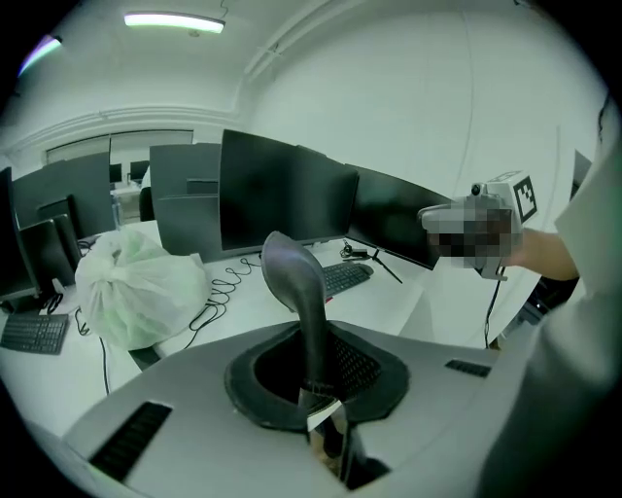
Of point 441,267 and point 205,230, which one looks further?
point 441,267

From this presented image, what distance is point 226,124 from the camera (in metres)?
2.076

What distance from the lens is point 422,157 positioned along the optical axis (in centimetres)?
62.8

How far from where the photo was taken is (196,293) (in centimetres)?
28.7

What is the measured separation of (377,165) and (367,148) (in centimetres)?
15.5

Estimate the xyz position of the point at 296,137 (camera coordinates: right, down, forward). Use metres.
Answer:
(-0.169, -1.199, 1.357)

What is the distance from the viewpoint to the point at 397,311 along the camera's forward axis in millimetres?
489

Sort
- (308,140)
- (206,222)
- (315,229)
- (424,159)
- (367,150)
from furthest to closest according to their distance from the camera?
(308,140)
(367,150)
(424,159)
(315,229)
(206,222)

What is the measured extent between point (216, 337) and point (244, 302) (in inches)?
5.16

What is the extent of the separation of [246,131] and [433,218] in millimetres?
3599

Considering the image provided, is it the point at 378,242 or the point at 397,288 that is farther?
the point at 378,242

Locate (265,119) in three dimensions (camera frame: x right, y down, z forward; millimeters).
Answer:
(-732, -2028, 1794)

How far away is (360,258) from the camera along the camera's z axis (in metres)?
0.798

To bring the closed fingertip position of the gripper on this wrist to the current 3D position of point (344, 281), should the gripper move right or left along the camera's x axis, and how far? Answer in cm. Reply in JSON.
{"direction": "right", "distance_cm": 12.0}

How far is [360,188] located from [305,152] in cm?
37.7

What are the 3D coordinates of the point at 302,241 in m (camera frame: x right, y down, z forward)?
(-0.037, -0.026, 0.552)

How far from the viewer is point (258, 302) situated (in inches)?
16.20

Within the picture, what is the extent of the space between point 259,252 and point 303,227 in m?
0.244

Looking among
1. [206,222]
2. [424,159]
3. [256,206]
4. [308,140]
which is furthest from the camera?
[308,140]

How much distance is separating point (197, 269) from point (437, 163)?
1125 mm

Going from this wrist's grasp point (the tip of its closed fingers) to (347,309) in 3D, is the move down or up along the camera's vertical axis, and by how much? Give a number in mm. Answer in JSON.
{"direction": "down", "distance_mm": 151}

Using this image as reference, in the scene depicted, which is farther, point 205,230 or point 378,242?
point 378,242

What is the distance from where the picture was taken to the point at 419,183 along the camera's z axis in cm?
67.6

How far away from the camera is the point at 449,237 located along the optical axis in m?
0.175

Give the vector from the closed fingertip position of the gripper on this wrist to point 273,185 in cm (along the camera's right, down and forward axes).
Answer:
(-11.9, -23.4, 28.1)

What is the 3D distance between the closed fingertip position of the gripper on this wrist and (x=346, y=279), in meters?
0.499

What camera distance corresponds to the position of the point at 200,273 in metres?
0.328
